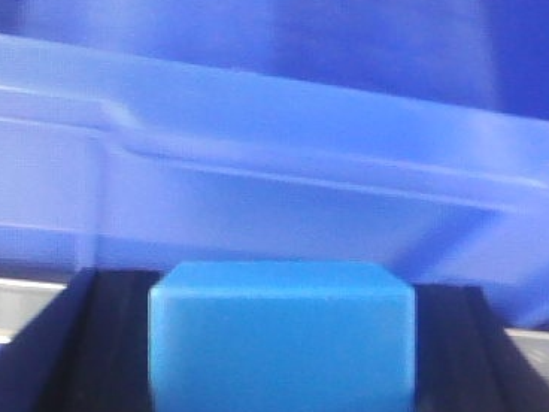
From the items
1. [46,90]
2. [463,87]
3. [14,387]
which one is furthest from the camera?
[463,87]

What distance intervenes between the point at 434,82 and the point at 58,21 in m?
0.217

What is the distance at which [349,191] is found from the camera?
236mm

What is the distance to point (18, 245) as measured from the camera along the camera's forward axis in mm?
301

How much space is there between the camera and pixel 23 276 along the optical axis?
0.323 m

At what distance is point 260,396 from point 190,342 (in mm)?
11

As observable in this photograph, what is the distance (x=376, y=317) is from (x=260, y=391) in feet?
0.058

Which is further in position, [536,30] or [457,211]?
[536,30]

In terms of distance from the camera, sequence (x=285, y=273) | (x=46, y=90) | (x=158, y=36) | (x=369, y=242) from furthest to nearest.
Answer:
(x=158, y=36) > (x=369, y=242) > (x=46, y=90) > (x=285, y=273)

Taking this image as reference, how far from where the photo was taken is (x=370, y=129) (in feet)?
0.644

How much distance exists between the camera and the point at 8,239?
294 mm

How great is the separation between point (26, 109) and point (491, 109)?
0.322 metres

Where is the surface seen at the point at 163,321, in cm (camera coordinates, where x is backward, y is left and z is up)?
(-9.3, 1.4, -1.5)

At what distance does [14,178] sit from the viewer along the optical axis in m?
0.241

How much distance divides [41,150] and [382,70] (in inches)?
10.07

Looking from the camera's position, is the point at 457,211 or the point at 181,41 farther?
the point at 181,41

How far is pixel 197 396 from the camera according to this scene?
3.70 inches

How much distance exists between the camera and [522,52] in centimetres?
42.2

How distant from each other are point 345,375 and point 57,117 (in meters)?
0.115

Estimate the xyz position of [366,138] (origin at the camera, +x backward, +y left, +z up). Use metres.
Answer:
(-0.195, -0.024, 0.018)

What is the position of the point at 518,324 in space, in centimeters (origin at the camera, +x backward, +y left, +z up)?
(-36.3, -11.8, -5.7)

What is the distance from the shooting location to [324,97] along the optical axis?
0.197 metres

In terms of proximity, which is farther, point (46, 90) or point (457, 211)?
point (457, 211)
